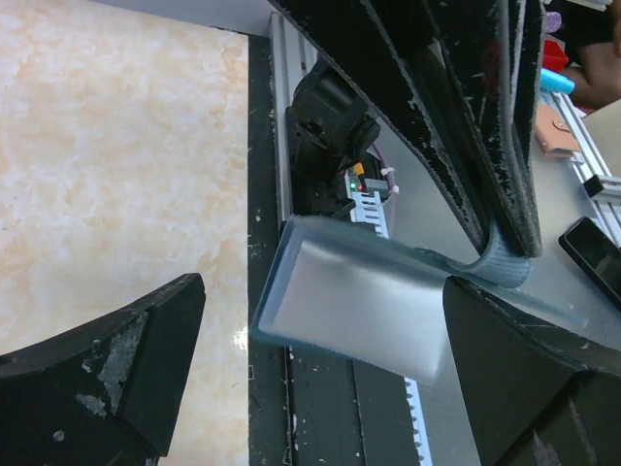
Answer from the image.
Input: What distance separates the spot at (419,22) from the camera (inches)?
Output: 3.7 in.
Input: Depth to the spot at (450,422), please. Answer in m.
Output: Looks like 0.404 m.
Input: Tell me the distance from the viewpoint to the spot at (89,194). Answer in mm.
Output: 423 mm.
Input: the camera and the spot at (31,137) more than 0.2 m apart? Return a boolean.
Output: true
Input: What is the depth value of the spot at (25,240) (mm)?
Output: I'd estimate 383 mm.
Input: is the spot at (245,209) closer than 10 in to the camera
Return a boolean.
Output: false
